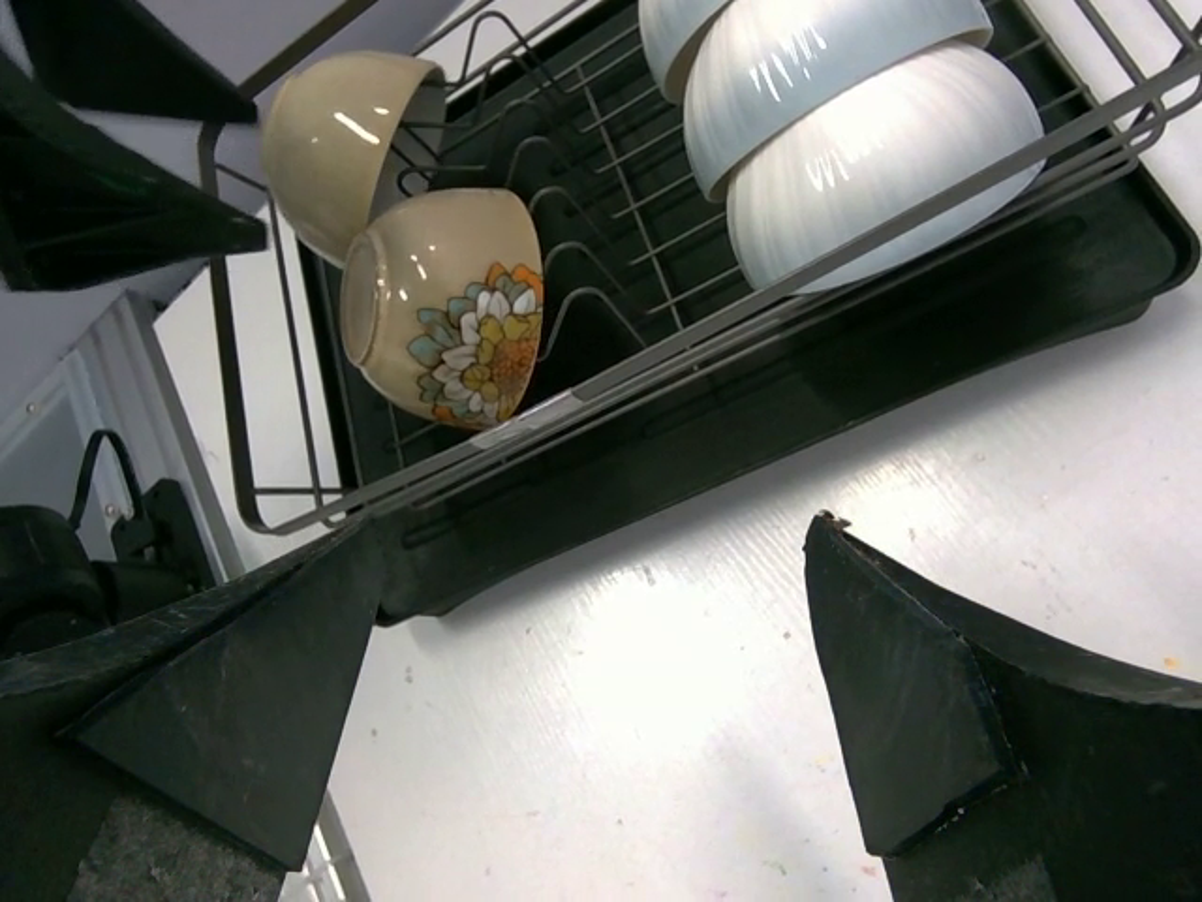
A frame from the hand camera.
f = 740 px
The depth at the dish rack is 381 millimetres.
In real life, the plain tan bowl at x=335, y=151 is about 96 millimetres long.
The 3D distance between the topmost white bowl at x=669, y=55 and the dish rack at x=665, y=314 comes to 123 millimetres.
